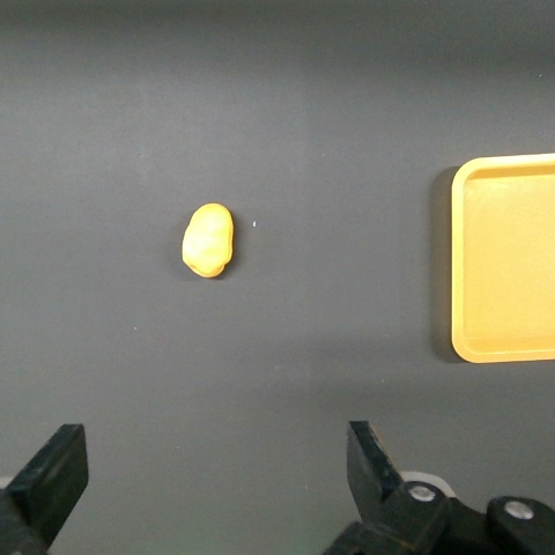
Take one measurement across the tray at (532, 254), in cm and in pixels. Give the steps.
Physical size ≈ 25.9 cm
Edges: (532, 155), (532, 359)
Apparent size = 359 − 155 = 204 px
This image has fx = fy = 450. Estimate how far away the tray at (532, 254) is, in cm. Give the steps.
Distance = focal length × physical size / apparent size = 450 × 25.9 / 204 = 57.1 cm
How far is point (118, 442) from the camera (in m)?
0.637
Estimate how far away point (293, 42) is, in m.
0.564
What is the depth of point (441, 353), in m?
0.608
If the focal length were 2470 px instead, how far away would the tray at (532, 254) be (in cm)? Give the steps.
Distance = focal length × physical size / apparent size = 2470 × 25.9 / 204 = 313.6 cm
